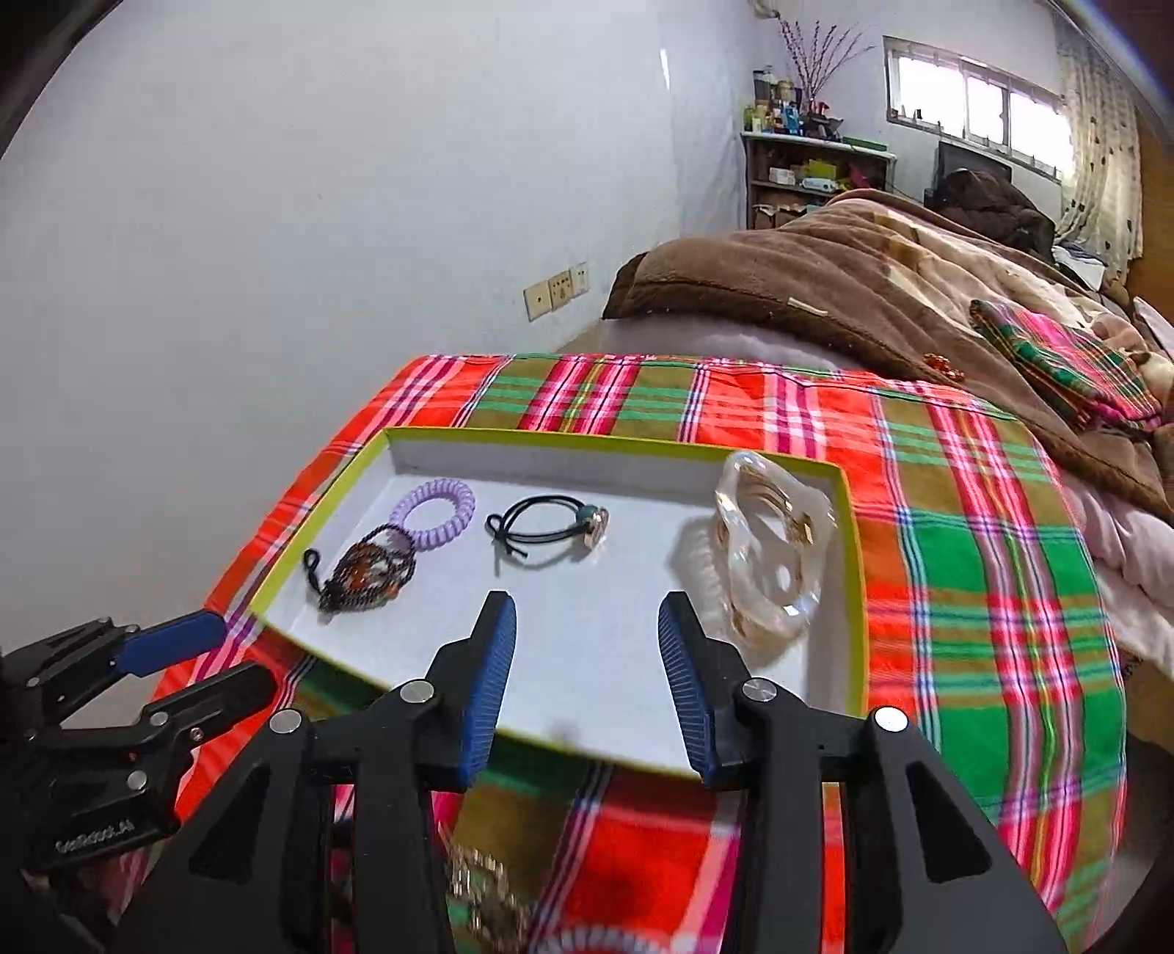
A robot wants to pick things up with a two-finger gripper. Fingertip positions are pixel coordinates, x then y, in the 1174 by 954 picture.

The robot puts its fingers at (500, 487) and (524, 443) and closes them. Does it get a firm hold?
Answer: Yes

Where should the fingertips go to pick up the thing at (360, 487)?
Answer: [[305, 690], [341, 634]]

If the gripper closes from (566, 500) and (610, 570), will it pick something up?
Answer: Yes

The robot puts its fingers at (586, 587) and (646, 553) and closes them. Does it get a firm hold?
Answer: No

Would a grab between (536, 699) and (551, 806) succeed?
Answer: Yes

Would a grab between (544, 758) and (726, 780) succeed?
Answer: No

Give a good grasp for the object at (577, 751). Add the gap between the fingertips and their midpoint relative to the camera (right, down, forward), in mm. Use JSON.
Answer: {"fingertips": [[593, 795], [610, 734]], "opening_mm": 26, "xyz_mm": [6, 100, 145]}

